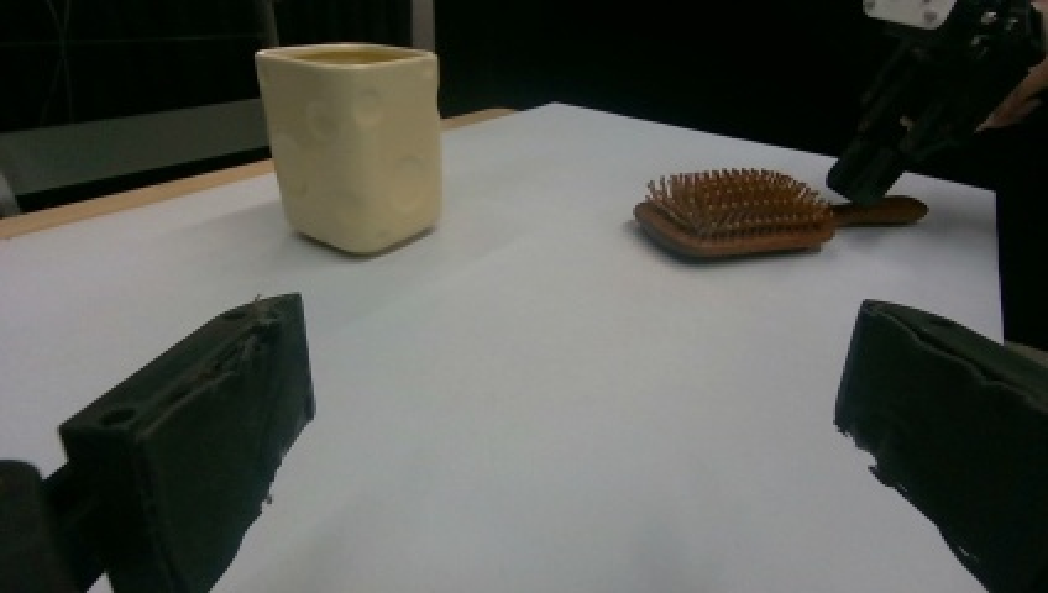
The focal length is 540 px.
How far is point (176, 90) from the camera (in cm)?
155.4
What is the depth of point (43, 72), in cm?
134.1
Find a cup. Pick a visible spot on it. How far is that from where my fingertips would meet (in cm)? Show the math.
Where the fingertips would meet: pixel (569, 332), depth: about 11.4 cm
Cup: pixel (347, 92), depth: about 27.2 cm
Ahead = object depth - fingertip depth = 27.2 - 11.4 = 15.8 cm
Right of the fingertips: about -10.0 cm
Down from the fingertips: about -11.2 cm
Straight-line distance = sqrt(ahead^2 + right^2 + down^2) = sqrt(15.8^2 + (-10.0)^2 + (-11.2)^2) = 21.8 cm
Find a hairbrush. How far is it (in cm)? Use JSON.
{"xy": [718, 213], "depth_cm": 34.4}
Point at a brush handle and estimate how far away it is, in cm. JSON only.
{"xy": [895, 211], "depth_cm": 40.9}
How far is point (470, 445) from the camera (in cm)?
20.4
